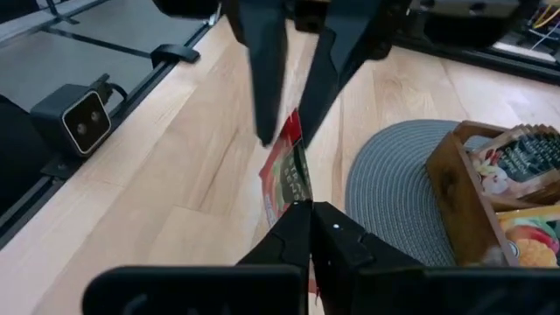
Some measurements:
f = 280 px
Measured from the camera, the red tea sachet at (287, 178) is 12.0 centimetres away.
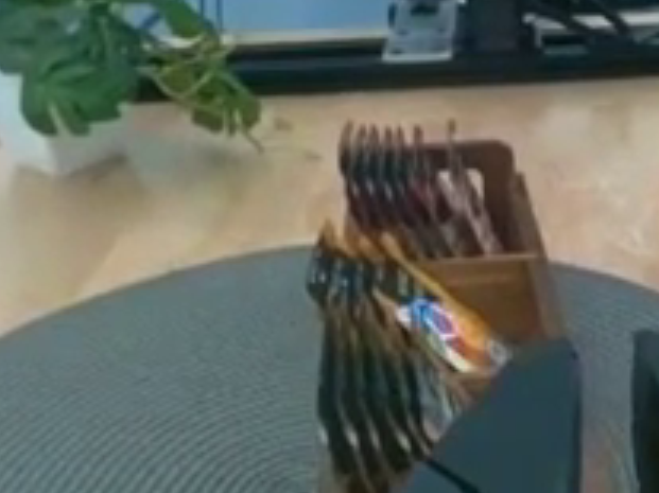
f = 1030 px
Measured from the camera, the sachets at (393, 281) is 33.3 centimetres away.
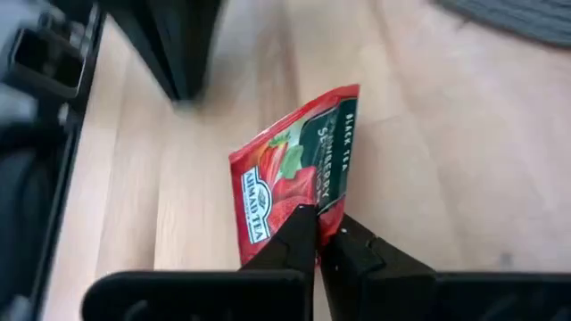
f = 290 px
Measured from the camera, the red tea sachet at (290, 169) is 10.6 centimetres away.
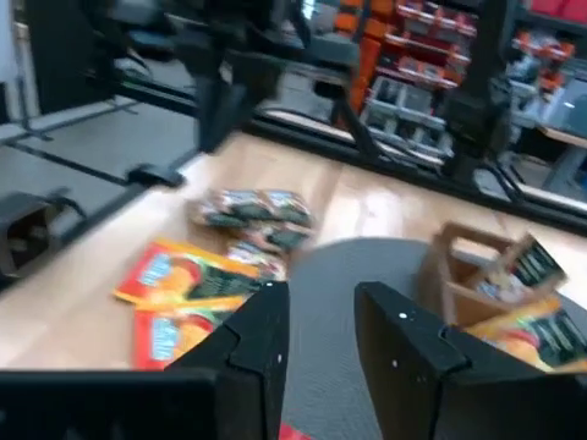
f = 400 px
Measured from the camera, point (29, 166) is 198.9 centimetres away.
